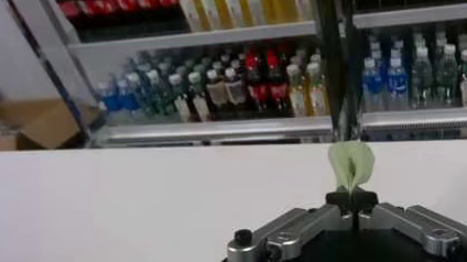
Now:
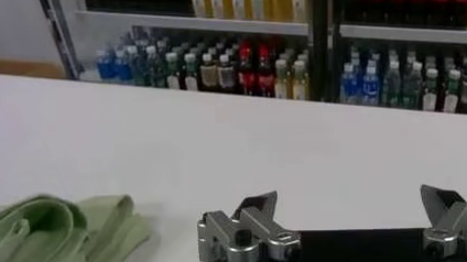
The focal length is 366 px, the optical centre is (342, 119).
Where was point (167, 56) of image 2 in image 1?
[171, 79]
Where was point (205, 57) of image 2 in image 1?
[210, 75]
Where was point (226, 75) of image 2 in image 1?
[235, 90]
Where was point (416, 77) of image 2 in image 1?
[450, 62]
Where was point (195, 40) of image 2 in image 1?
[199, 55]
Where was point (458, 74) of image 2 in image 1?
out of view
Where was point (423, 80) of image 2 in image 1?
[458, 65]
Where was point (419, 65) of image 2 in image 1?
[451, 48]
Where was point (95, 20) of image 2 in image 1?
[90, 52]
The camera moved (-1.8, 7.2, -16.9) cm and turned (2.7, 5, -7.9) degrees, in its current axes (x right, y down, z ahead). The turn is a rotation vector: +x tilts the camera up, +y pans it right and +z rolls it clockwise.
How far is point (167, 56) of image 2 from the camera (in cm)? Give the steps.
Same point in image 1: (171, 79)
Lens distortion: small
Corrected for the turn = (171, 79) rotated by (-2.7, -5, 7.9) degrees = (138, 69)
Parallax in x = 138 − 167 = -29 px
Pixels from centre = 138 − 342 = -204 px
Depth = (focal length × move right − pixels from centre × move ahead) ÷ parallax = (366 × (-1.8) − (-204) × (-16.9)) ÷ (-29) = (-658.8 − 3447.6) ÷ (-29) = -4106.4 ÷ (-29) = 141.6 cm
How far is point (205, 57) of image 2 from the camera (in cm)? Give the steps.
Same point in image 1: (210, 75)
Lens distortion: small
Corrected for the turn = (210, 75) rotated by (-2.7, -5, 7.9) degrees = (180, 71)
Parallax in x = 180 − 205 = -25 px
Pixels from centre = 180 − 342 = -162 px
Depth = (focal length × move right − pixels from centre × move ahead) ÷ parallax = (366 × (-1.8) − (-162) × (-16.9)) ÷ (-25) = (-658.8 − 2737.8) ÷ (-25) = -3396.6 ÷ (-25) = 135.9 cm
